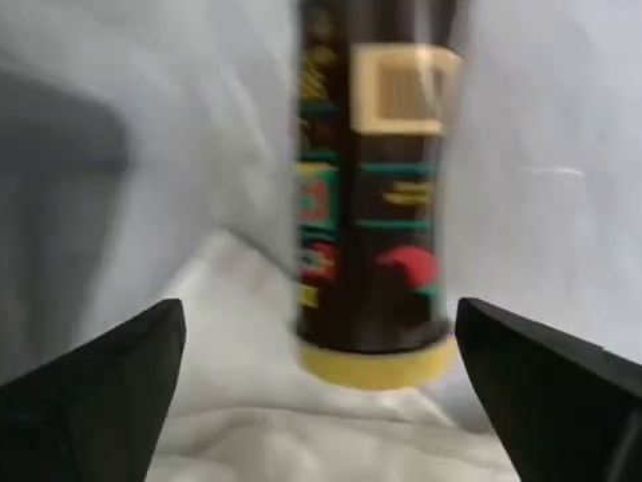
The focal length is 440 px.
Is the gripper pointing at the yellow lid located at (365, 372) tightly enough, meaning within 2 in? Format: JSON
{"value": true}
